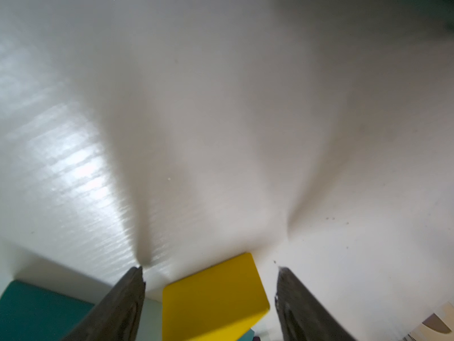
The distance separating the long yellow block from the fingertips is 1.3 centimeters.
